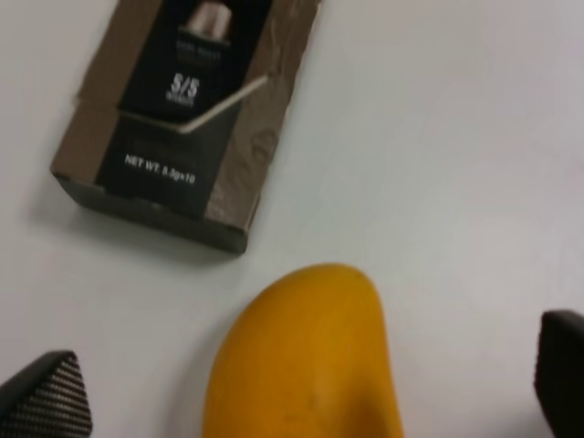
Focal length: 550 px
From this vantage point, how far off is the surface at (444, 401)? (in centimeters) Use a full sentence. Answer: The camera sees the surface at (444, 401) at a depth of 20.1 centimetres.
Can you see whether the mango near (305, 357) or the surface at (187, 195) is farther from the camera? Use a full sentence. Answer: Of the mango near (305, 357) and the surface at (187, 195), the more remote from the camera is the surface at (187, 195).
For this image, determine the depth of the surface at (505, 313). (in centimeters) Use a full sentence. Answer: The surface at (505, 313) has a depth from the camera of 21.6 centimetres.
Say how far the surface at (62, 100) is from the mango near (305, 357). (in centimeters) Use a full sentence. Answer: The direct distance between the surface at (62, 100) and the mango near (305, 357) works out to 14.9 centimetres.
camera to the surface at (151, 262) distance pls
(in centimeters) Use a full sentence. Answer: The camera sees the surface at (151, 262) at a depth of 20.4 centimetres.
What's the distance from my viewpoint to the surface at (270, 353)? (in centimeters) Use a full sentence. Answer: Looking through the camera, the surface at (270, 353) is about 14.0 centimetres away.
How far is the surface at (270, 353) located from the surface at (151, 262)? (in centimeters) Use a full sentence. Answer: The distance from the surface at (270, 353) to the surface at (151, 262) is 8.2 centimetres.
